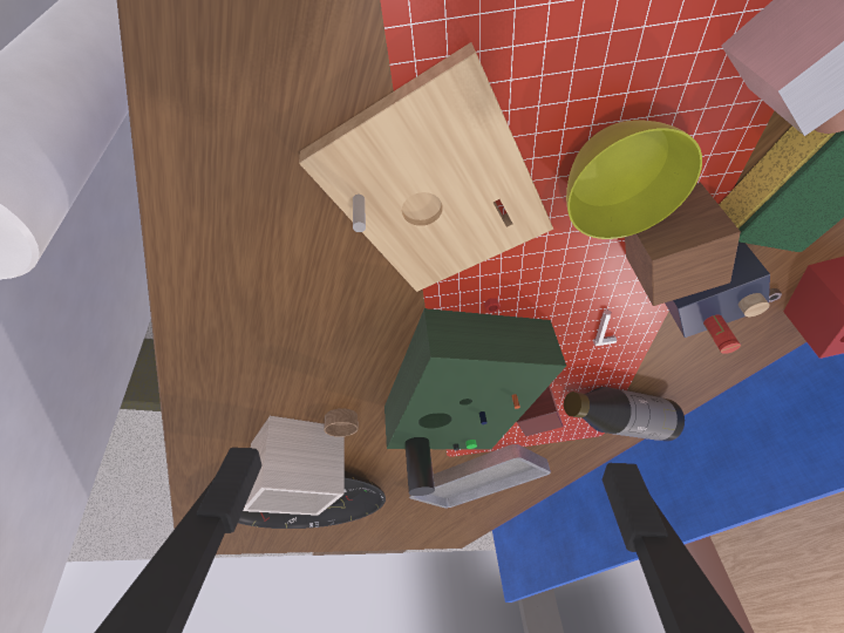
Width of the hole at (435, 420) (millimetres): 36
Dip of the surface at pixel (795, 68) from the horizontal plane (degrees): 89
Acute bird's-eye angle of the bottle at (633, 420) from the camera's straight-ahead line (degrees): 59
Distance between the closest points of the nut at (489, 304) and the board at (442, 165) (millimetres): 61
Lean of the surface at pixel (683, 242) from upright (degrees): 0
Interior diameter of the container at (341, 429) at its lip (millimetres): 38
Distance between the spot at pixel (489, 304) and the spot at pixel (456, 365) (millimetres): 65
